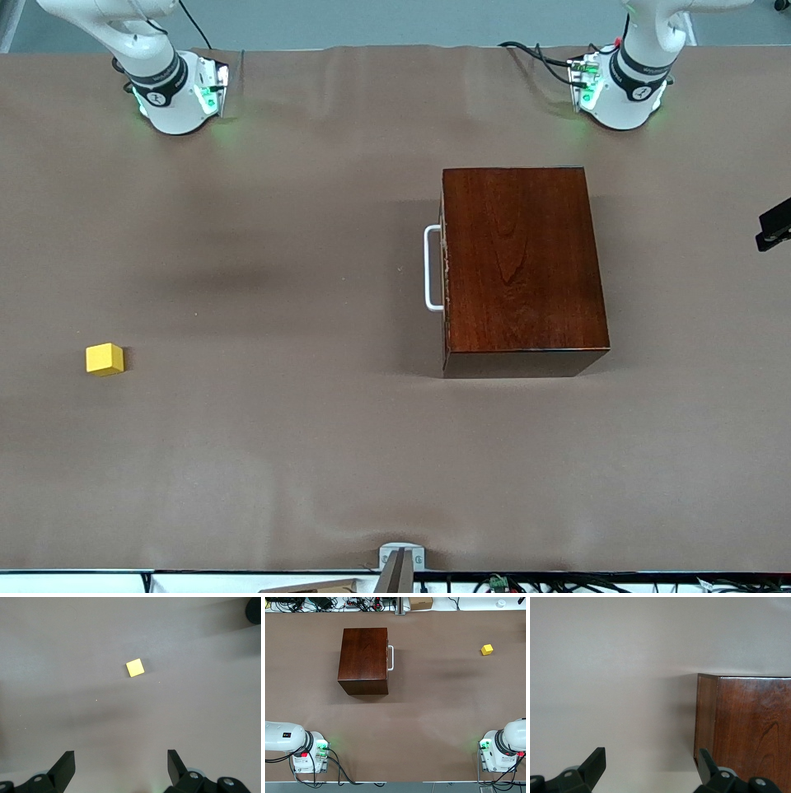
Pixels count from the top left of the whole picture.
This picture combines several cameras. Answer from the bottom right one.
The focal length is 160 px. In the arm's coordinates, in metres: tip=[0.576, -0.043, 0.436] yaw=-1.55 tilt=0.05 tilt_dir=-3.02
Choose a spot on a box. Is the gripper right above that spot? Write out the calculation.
Box: at (750, 728)
Where the gripper would land: (658, 696)
Gap right in the picture ~ 0.239 m
Gap up in the picture ~ -0.056 m
Picture right, in the arm's axes = (cos(yaw), sin(yaw)) = (cos(-1.55), sin(-1.55)) = (0.021, -1.000)
Picture up, in the arm's axes = (-sin(yaw), cos(yaw)) = (1.000, 0.021)
Move = gap right * picture right + gap up * picture up = 0.239 * (0.021, -1.000) + (-0.056) * (1.000, 0.021) = (-0.051, -0.240) m
Target = tip + move = (0.576, -0.043) + (-0.051, -0.240) = (0.525, -0.283) m
Distance to move = sqrt((-0.051)**2 + (-0.240)**2) = 0.245 m
Lined up (within 0.02 m)? 0.245 >= 0.02, so no
